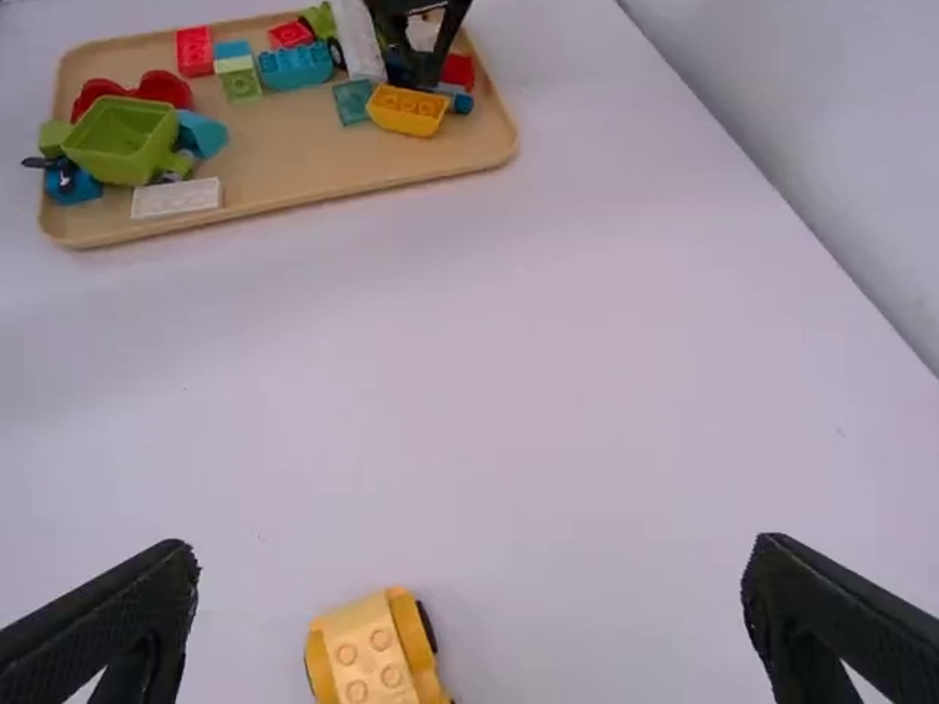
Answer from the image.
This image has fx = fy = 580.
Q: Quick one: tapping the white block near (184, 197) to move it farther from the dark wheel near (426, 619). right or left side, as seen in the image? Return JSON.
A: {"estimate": "right"}
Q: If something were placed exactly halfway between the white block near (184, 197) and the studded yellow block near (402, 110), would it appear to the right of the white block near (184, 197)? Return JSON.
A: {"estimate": "yes"}
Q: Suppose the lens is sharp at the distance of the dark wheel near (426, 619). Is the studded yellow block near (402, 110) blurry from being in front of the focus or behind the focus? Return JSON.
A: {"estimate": "behind the focus"}
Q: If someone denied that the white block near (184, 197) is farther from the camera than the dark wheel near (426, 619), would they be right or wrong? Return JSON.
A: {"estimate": "wrong"}
